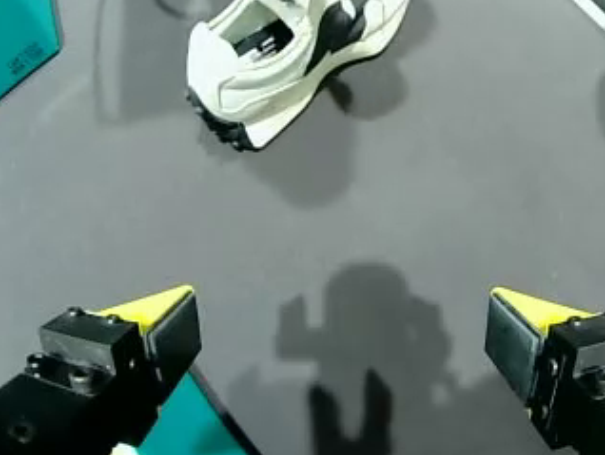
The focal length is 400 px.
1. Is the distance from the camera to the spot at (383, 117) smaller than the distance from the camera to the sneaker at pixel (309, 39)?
no
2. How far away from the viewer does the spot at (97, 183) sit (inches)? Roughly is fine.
approx. 15 inches
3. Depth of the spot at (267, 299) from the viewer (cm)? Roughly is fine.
approx. 33 centimeters
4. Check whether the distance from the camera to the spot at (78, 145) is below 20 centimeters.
no
